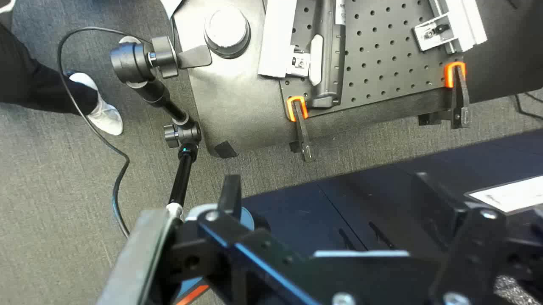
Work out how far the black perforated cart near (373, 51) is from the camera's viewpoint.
Measured from the camera, the black perforated cart near (373, 51) is 0.477 meters away.
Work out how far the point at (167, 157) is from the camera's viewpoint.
Measured from the camera, the point at (167, 157) is 1.291 meters away.
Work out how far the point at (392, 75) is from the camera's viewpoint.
Measured from the camera, the point at (392, 75) is 0.487 meters away.
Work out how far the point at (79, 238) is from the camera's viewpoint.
Measured from the camera, the point at (79, 238) is 1.336 meters away.
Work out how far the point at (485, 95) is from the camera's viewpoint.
Measured from the camera, the point at (485, 95) is 0.518 meters away.
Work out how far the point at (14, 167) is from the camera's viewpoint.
Measured from the camera, the point at (14, 167) is 1.251 meters away.
